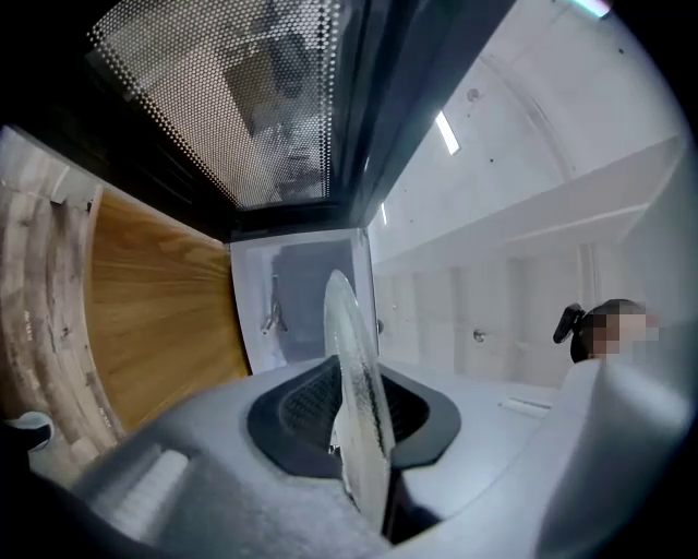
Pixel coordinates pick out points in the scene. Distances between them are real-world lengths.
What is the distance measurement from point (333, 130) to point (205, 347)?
29.4cm

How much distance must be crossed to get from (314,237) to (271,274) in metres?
0.100

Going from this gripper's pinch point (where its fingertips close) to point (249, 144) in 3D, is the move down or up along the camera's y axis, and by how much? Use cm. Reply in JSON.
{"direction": "up", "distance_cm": 15.5}

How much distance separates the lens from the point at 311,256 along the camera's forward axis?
277 millimetres

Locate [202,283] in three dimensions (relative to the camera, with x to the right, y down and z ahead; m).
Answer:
(-0.215, 0.009, 0.194)

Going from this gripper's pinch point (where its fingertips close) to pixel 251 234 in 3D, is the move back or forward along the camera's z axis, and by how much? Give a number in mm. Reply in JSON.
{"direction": "forward", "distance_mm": 117}

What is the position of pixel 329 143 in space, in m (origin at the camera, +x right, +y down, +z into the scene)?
(-0.015, -0.105, 0.108)

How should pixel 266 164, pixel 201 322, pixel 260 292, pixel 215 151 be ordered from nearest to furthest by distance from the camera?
pixel 215 151, pixel 266 164, pixel 201 322, pixel 260 292

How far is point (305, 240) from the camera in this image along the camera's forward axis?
0.882ft

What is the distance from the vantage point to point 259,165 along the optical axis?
119mm

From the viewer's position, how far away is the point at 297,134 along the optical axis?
0.096 m

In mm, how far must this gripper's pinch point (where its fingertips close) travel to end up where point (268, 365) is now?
258

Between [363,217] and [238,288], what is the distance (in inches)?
9.38

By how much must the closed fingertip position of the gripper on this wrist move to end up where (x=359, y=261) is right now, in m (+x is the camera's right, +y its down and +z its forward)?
(0.010, -0.081, 0.176)

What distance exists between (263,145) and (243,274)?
8.46 inches

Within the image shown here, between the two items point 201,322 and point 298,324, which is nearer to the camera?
point 201,322

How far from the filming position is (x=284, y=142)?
10.0cm

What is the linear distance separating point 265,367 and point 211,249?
9.11 inches

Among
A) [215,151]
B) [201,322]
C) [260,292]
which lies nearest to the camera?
[215,151]

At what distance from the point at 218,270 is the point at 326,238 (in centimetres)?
19.5

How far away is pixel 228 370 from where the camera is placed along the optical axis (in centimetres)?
21.8

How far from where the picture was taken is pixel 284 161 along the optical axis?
12.1cm

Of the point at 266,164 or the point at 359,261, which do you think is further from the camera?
the point at 359,261

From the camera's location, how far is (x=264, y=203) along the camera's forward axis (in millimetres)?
183

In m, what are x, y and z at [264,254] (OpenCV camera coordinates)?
(-0.146, -0.039, 0.264)

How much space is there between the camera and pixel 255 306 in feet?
0.878

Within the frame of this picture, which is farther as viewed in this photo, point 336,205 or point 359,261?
point 359,261
